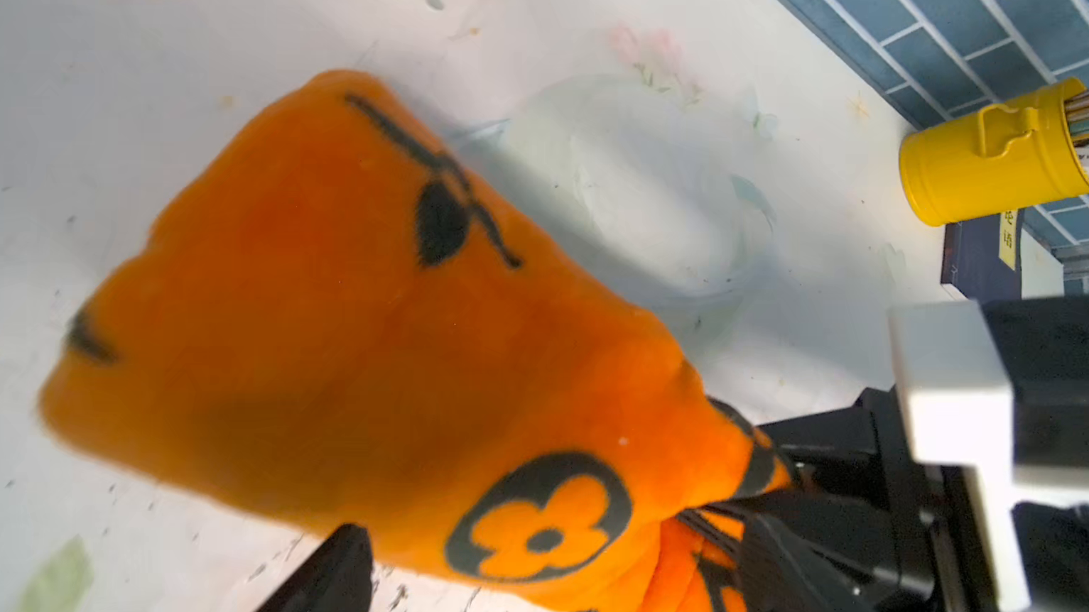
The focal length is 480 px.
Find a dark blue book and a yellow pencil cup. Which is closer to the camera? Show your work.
Dark blue book: at (982, 254), depth ≈ 49.7 cm
Yellow pencil cup: at (992, 162), depth ≈ 40.0 cm
Depths: 40.0 < 49.7
Answer: yellow pencil cup
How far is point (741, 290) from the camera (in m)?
0.33
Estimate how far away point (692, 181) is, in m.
0.33
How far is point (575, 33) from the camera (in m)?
0.30
